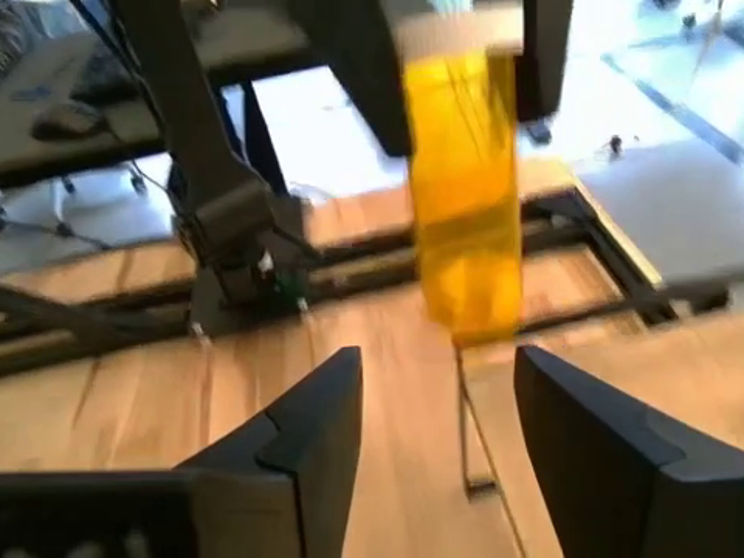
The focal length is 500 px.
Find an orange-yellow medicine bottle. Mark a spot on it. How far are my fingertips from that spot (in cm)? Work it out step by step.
Where the fingertips would meet: at (447, 364), depth ~ 10.9 cm
Orange-yellow medicine bottle: at (465, 186), depth ~ 13.5 cm
Ahead = object depth - fingertip depth = 13.5 - 10.9 = 2.6 cm
Right of the fingertips ~ 0.8 cm
Down from the fingertips ~ -4.3 cm
Straight-line distance = sqrt(ahead**2 + right**2 + down**2) = sqrt(2.6**2 + 0.8**2 + (-4.3)**2) = 5.1 cm
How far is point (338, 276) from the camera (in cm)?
54.8
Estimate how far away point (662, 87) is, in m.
2.57
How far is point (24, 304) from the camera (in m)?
0.46
